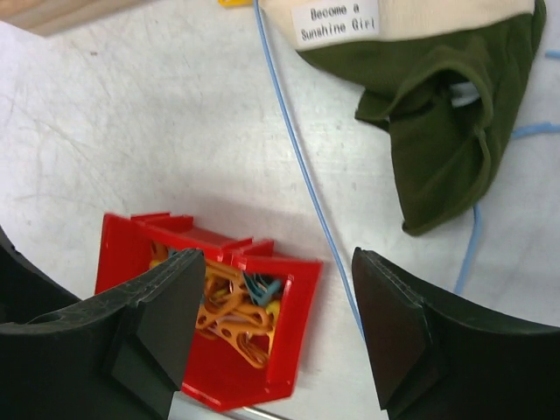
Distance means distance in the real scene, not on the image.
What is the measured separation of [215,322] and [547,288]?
26.3 cm

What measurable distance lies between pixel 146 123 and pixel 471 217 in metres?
0.316

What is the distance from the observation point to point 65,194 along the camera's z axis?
0.412 meters

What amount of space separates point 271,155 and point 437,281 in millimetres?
172

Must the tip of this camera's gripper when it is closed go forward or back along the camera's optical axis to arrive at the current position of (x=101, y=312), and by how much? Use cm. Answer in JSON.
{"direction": "back", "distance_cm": 7.2}

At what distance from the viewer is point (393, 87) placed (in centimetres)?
23.8

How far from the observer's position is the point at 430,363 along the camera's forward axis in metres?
0.073

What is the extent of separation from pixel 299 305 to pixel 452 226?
5.15 inches

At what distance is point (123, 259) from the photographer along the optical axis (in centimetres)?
30.5

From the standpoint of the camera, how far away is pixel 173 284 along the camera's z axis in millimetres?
114

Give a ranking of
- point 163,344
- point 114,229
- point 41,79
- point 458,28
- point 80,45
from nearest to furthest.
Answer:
point 163,344, point 458,28, point 114,229, point 80,45, point 41,79

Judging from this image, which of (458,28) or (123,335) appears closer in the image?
(123,335)

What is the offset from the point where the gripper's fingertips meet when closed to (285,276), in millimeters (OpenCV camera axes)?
(9, 32, 112)

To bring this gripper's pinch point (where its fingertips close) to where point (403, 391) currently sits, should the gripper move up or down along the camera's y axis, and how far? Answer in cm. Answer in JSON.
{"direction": "down", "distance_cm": 2.9}

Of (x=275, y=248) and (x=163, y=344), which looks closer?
(x=163, y=344)

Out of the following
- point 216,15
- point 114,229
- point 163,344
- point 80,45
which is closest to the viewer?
point 163,344

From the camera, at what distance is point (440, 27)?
9.59 inches

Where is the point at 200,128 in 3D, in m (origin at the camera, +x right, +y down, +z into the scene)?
(-0.076, -0.079, 0.336)

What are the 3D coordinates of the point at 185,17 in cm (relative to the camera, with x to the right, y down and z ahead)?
(-9.1, -18.8, 33.6)

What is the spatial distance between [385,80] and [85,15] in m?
0.334

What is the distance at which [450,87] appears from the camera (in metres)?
0.222

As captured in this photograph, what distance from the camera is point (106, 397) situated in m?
0.072

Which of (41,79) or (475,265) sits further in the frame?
(41,79)

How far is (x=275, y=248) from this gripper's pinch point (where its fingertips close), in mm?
165

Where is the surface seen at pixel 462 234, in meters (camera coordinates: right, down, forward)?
(0.138, 0.020, 0.256)

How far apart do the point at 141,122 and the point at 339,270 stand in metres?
0.254

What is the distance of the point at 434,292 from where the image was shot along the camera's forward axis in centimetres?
9.1
